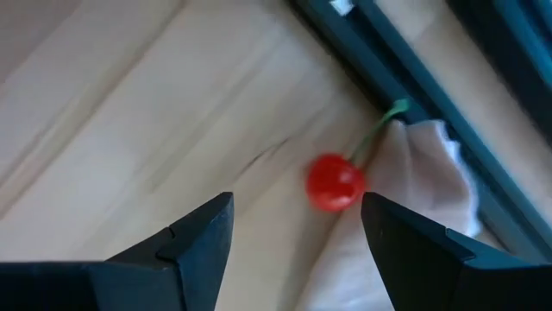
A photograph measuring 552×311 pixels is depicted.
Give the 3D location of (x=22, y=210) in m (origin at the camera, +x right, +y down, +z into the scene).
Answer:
(-0.112, 0.023, 0.121)

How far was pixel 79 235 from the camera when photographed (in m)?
0.126

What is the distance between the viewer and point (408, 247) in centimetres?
7.6

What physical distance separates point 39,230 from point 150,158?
6.0cm

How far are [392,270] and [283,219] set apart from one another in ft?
0.204

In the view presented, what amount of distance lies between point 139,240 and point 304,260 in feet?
0.266

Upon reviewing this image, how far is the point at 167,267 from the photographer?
0.055m

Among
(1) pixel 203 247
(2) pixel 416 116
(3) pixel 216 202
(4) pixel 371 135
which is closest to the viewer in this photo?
(1) pixel 203 247

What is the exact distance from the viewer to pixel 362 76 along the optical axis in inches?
4.51

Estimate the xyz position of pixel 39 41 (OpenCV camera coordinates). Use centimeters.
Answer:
(-9.4, -4.6, 10.8)

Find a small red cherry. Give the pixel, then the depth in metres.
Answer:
(335, 183), 0.125 metres

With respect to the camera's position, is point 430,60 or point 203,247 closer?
point 203,247

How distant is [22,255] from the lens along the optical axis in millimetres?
125

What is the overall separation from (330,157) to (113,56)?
10.2cm

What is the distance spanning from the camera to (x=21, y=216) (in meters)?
0.121

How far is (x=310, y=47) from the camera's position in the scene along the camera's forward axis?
0.401ft

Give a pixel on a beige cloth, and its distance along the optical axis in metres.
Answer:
[424, 180], 0.109 metres

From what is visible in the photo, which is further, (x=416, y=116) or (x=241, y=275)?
(x=241, y=275)

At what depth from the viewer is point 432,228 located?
0.074 meters
